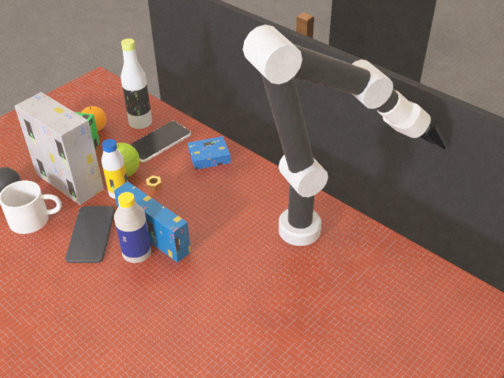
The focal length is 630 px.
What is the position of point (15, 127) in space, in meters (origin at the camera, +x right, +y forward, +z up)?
(-0.606, 1.607, 0.156)

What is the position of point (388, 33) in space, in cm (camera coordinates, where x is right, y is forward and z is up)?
(54.1, 248.4, 61.5)

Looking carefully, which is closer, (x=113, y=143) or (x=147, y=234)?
(x=147, y=234)

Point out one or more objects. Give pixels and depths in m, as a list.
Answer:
- nut (153, 183): 1.419 m

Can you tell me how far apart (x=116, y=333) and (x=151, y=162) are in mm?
483

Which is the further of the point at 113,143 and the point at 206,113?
the point at 206,113

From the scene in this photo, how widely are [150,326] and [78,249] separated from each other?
9.86 inches

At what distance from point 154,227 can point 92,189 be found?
23.1cm

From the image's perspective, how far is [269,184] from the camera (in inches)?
56.63

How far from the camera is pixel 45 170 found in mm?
1421

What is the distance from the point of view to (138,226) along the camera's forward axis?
3.960 ft

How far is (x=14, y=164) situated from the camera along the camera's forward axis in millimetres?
1498

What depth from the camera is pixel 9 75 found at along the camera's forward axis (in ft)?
11.468

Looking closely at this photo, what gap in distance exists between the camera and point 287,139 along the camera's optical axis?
1.114 metres

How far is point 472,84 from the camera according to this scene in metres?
3.388

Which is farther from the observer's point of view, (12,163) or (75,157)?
(12,163)

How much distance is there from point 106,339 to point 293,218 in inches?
16.92

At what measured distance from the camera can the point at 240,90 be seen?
178.0 cm
